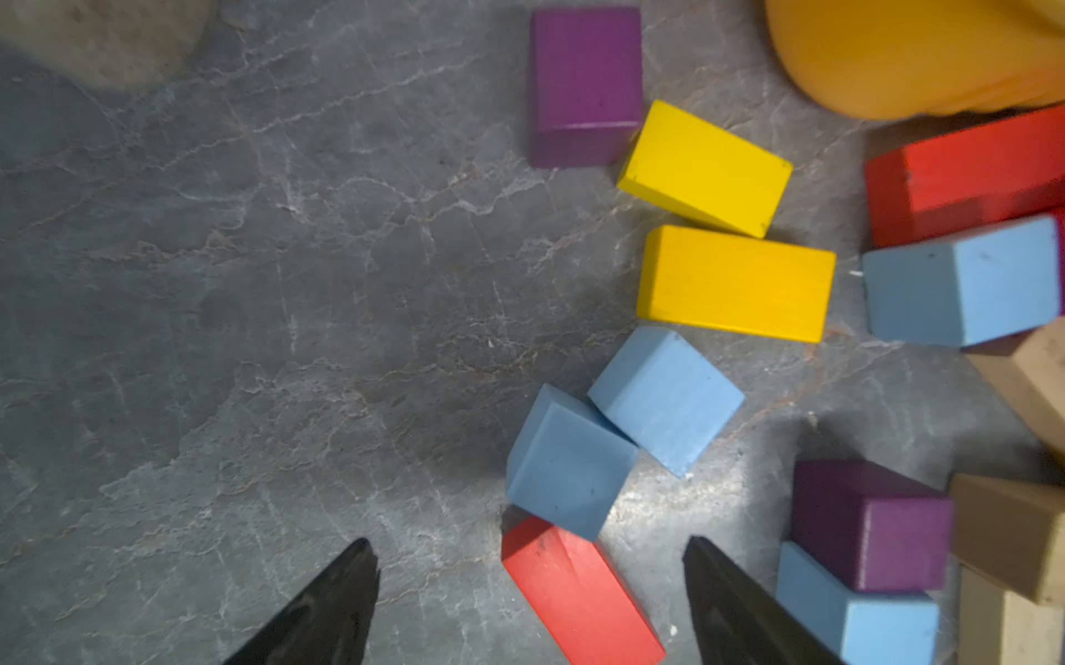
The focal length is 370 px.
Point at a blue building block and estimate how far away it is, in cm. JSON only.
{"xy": [660, 391], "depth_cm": 10.5}
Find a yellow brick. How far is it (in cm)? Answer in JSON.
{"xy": [696, 172], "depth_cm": 11.8}
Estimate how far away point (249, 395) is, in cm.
13.0
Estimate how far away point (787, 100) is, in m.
0.13
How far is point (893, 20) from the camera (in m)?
0.09
